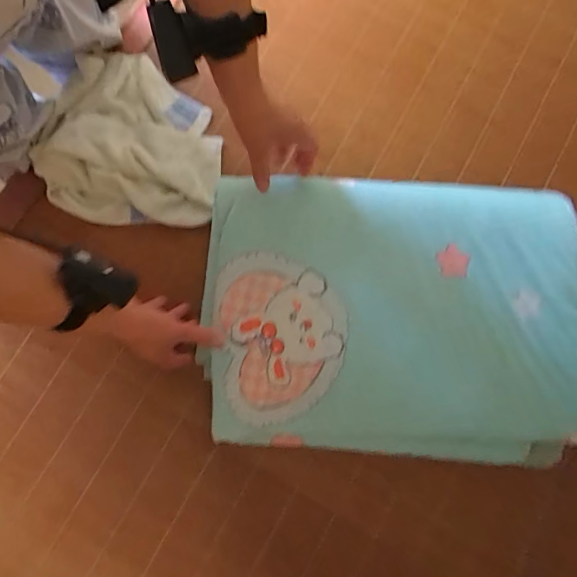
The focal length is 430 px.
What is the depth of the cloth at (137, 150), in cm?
63.1
